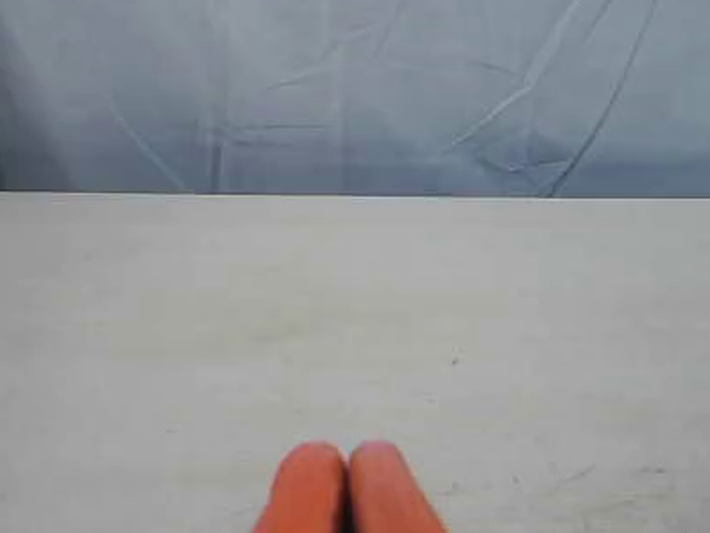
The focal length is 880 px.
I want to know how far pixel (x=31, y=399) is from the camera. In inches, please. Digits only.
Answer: 18.0
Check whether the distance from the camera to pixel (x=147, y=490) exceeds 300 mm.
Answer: yes
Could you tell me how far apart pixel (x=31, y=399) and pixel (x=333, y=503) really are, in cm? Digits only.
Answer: 40.0
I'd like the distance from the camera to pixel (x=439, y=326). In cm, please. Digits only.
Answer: 52.8
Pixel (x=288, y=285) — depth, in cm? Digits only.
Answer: 57.1
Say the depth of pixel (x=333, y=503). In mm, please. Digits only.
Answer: 97
